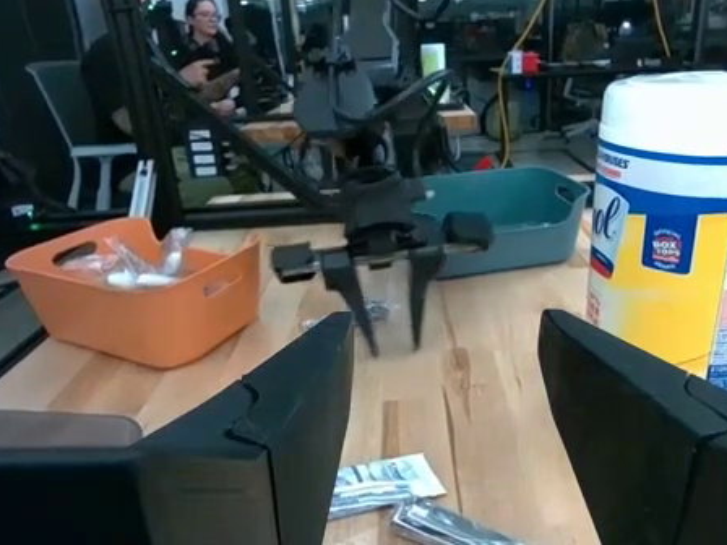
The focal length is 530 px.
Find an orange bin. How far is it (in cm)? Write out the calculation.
Position in the image: (156, 326)
Opposite edges: (13, 273), (257, 309)
Span in pixels = sqrt((257 - 13)^2 + (309 - 273)^2) = 247 px
Physical span: about 20.6 cm
Distance from the camera = focal length * physical span / span in pixels = 530 * 20.6 / 247 = 44.2 cm
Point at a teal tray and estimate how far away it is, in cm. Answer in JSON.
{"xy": [531, 201], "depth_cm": 70.6}
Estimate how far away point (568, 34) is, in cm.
350.7
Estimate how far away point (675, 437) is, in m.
0.06
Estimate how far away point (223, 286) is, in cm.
44.6
